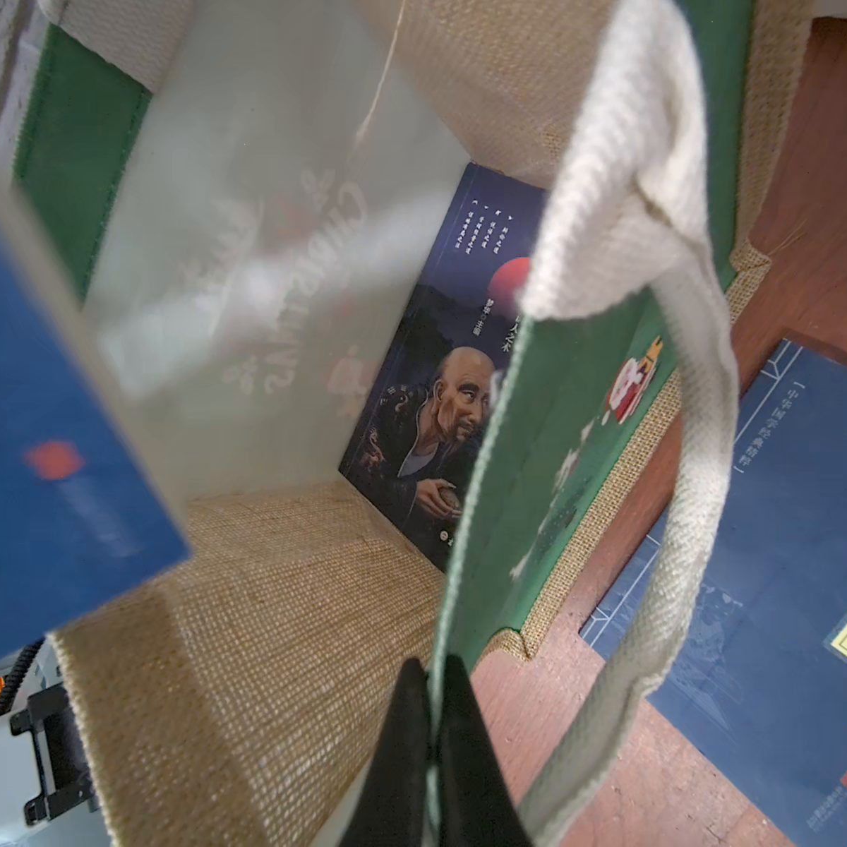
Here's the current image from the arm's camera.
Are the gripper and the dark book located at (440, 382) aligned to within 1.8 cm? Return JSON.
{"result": false}
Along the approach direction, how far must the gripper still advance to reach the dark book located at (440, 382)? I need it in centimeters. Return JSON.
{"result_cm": 22.7}
